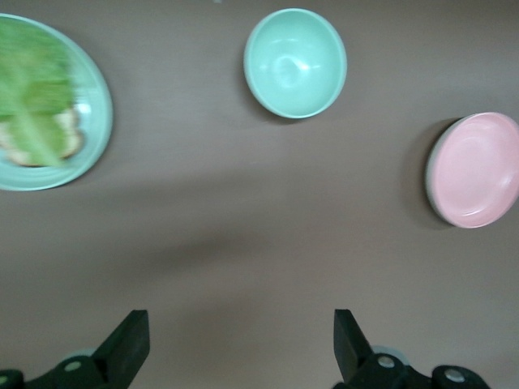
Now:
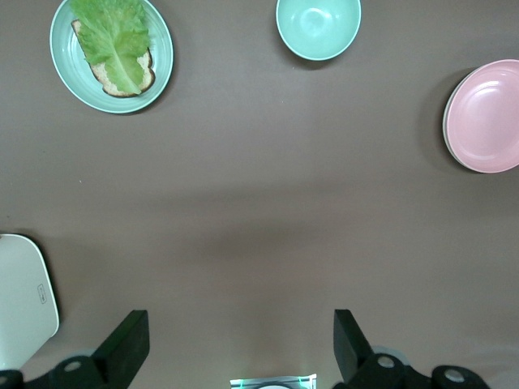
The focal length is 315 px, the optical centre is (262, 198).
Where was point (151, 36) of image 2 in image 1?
[75, 86]
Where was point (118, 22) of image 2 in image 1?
[26, 68]
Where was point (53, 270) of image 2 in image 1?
out of view
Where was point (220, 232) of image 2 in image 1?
[182, 322]
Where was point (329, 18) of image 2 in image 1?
[306, 69]
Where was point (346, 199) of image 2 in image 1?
[330, 268]
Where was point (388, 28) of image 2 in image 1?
[368, 77]
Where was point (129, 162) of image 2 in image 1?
[53, 249]
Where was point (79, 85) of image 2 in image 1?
out of view
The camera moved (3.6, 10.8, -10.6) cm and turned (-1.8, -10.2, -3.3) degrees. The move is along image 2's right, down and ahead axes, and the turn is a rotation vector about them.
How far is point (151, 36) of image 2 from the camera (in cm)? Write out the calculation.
Same point in image 1: (75, 86)
Lens distortion: small
With the camera's turn undone = (75, 86) rotated by (1.8, 10.2, 3.3) degrees = (149, 76)
Disparity in y = 76 − 36 = 40 px
Pixels from centre = 76 − 198 = -122 px
Depth = (focal length × move down − pixels from centre × move ahead) ÷ disparity = (315 × 10.8 − (-122) × (-10.6)) ÷ 40 = (3402 − 1293.2) ÷ 40 = 2108.8 ÷ 40 = 52.7 cm
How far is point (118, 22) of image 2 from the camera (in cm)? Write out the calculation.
Same point in image 1: (26, 68)
Lens distortion: small
With the camera's turn undone = (26, 68) rotated by (1.8, 10.2, 3.3) degrees = (109, 60)
Disparity in y = 60 − 22 = 38 px
Pixels from centre = 60 − 198 = -138 px
Depth = (focal length × move down − pixels from centre × move ahead) ÷ disparity = (315 × 10.8 − (-138) × (-10.6)) ÷ 38 = (3402 − 1462.8) ÷ 38 = 1939.2 ÷ 38 = 51.0 cm
